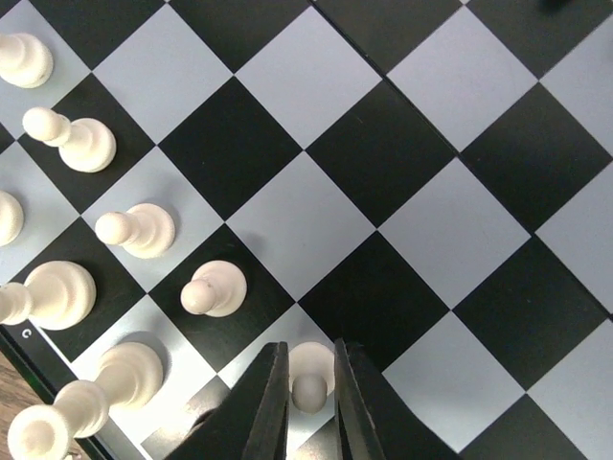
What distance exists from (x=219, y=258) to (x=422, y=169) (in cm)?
6.5

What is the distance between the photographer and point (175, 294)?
11.0 centimetres

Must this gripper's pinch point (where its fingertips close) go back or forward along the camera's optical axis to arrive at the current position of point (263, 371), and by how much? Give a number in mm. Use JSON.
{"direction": "back", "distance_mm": 19}

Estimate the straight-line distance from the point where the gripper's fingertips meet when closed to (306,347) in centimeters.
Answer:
1.2

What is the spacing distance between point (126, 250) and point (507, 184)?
0.365ft

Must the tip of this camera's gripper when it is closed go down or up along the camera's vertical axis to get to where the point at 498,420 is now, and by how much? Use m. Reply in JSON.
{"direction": "down", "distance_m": 0.020}

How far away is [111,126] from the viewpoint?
113 mm

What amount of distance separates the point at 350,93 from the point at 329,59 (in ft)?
0.04

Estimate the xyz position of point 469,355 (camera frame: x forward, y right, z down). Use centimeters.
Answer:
(10.7, 4.8, 3.6)

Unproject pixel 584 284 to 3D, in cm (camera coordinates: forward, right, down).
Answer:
(10.6, 8.1, 1.6)

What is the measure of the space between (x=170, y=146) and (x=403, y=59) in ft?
0.24

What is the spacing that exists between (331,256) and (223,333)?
1.53 inches

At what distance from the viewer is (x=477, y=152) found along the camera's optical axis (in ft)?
0.36

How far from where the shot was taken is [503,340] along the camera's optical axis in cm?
10.7

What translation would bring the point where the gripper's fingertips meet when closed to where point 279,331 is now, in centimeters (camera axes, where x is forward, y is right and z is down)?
(1.4, -0.9, -0.5)

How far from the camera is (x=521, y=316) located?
0.350ft

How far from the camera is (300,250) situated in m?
0.11

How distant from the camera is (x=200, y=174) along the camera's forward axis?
0.366ft

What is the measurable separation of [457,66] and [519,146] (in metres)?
0.03

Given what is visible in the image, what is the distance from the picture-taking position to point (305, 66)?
11.2cm

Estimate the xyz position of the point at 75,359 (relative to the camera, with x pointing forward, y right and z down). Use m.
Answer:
(0.111, -0.069, 0.039)

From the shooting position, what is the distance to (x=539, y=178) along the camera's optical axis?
0.11 metres
